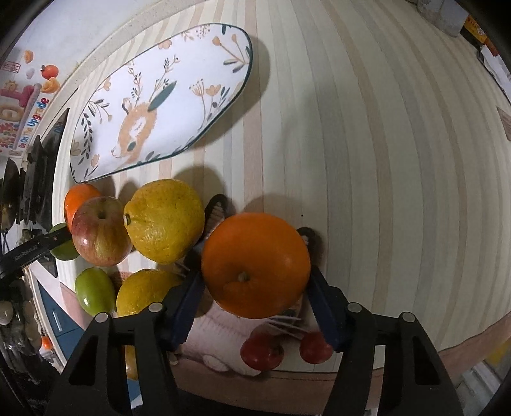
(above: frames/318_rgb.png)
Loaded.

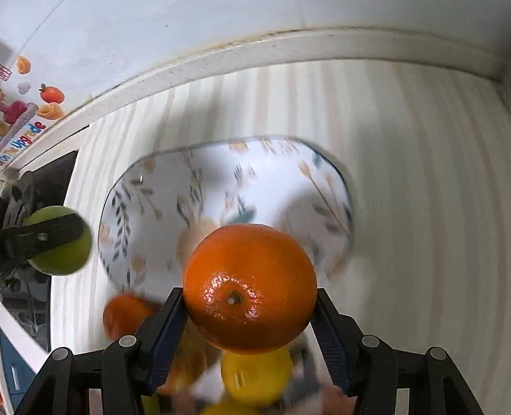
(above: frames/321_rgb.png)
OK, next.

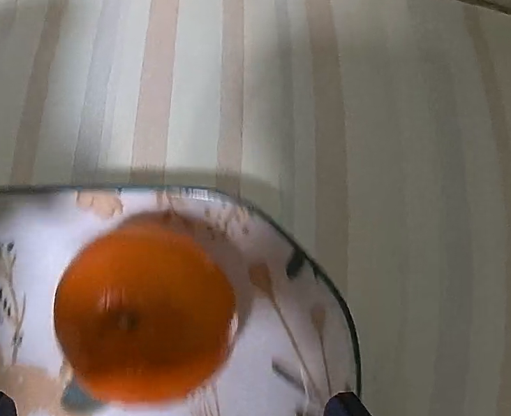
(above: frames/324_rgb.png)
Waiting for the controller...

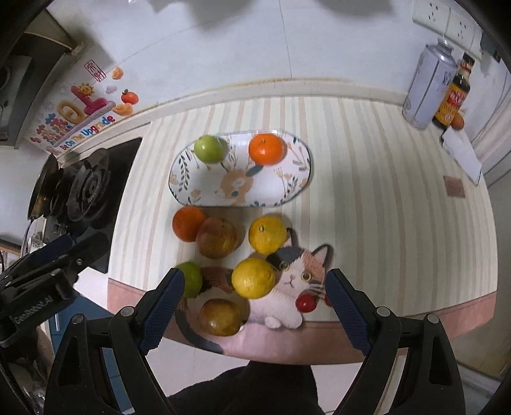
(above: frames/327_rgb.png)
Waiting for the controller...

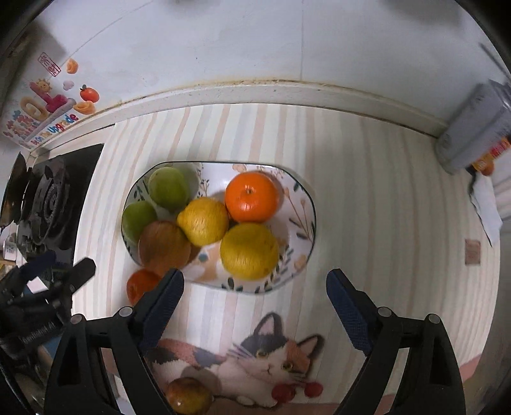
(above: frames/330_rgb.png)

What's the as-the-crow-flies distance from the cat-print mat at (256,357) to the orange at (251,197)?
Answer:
around 8.2 inches
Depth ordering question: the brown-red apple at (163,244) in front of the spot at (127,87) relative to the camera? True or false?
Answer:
true
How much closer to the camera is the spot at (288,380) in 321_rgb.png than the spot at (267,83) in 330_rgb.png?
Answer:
4.6 inches
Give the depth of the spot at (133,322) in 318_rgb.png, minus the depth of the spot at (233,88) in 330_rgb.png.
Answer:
-8.4 inches
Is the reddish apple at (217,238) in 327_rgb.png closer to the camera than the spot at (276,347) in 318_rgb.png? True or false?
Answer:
false
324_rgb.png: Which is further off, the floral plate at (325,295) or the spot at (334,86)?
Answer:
the spot at (334,86)
